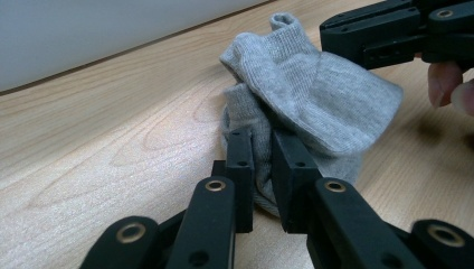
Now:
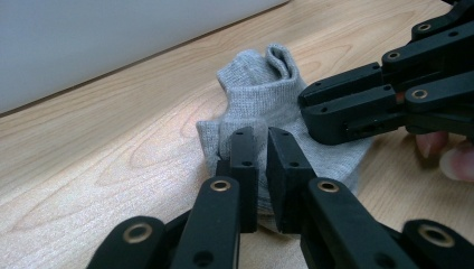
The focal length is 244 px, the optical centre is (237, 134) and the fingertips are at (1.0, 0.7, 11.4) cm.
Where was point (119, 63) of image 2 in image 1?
[127, 44]
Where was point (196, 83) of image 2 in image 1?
[208, 67]
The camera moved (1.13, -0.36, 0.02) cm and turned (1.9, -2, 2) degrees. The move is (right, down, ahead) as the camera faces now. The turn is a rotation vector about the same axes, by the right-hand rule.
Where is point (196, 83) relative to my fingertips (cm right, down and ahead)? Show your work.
Same point in image 1: (208, 67)
Lens distortion: small
Without the rotation = (208, 67) rotated by (-1.9, 2, -2) degrees = (215, 77)
Shift in x = 215 − 196 = 19 px
Pixels from centre = 215 − 237 = -22 px
Depth = (focal length × move right − pixels from centre × move ahead) ÷ shift = (244 × 1.13 − (-22) × 0.02) ÷ 19 = (275.72 − (-0.44)) ÷ 19 = 276.16 ÷ 19 = 14.5 cm
Right of the camera = (x − centre x) × depth ÷ focal length = (196 − 237) × 14.5 ÷ 244 = -2.4 cm
Down from the camera = (y − centre y) × depth ÷ focal length = (83 − 134) × 14.5 ÷ 244 = -3.0 cm
Offset = (right, down, depth) − fingertips = (-2.4, -3.0, 14.5) − (1.0, 0.7, 11.4) = (-3.4, -3.7, 3.1) cm
If I closed now, would that point be between the fingertips? no
